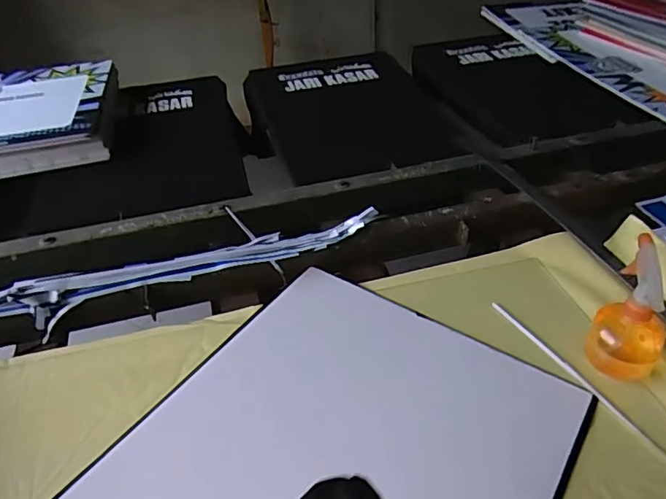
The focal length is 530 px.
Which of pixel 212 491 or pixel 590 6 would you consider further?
pixel 590 6

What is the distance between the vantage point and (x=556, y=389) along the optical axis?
61.2 cm

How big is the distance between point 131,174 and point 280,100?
16.05 inches

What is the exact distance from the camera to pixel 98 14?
7.992 ft

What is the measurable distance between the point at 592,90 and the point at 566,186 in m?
0.412

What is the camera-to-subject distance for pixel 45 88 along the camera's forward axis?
123.3 cm

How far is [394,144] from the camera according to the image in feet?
3.544

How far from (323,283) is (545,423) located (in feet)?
1.136

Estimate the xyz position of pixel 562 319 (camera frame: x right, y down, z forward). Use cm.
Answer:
(30.4, 9.2, 69.5)

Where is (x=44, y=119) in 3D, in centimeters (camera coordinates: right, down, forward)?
(-59.9, -27.0, 109.7)

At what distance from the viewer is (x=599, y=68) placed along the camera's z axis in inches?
48.29

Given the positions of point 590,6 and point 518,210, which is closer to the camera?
point 518,210

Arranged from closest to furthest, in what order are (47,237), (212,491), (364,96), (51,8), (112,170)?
(212,491) < (47,237) < (112,170) < (364,96) < (51,8)

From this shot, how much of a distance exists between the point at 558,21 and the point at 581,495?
1317 mm

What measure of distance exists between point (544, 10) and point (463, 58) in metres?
0.332

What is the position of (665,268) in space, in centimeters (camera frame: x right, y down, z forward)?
(48.8, 2.7, 76.9)

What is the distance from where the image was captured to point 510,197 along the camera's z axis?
2.813 ft

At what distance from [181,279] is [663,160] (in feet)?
2.726

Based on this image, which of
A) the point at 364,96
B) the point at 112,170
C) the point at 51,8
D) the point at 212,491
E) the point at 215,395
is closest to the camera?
the point at 212,491

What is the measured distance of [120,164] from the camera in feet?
3.741

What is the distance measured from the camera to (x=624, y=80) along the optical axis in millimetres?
1162

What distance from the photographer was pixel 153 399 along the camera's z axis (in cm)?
64.5

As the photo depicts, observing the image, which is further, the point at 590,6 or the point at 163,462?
the point at 590,6
